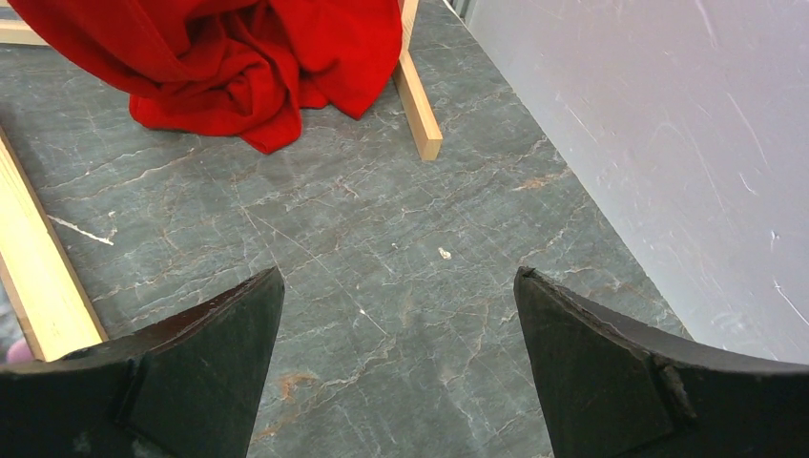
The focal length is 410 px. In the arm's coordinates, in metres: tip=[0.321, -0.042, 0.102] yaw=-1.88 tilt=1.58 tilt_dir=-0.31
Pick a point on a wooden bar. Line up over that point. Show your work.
Wooden bar: at (60, 323)
Spot straight below the gripper: (366, 371)
Offset right in the image ≈ -0.142 m
Offset up in the image ≈ 0.004 m
Image right, in the arm's axes = (cos(yaw), sin(yaw)) = (cos(-1.88), sin(-1.88)) = (-0.304, -0.953)
Image up, in the arm's axes = (-sin(yaw), cos(yaw)) = (0.953, -0.304)
Move = offset right * image right + offset up * image up = -0.142 * (-0.304, -0.953) + 0.004 * (0.953, -0.304) = (0.047, 0.134) m
Target = tip + move = (0.321, -0.042) + (0.047, 0.134) = (0.368, 0.092) m
Length of the move = sqrt(0.047^2 + 0.134^2) = 0.142 m
Already lined up (within 0.02 m)? 0.142 >= 0.02, so no
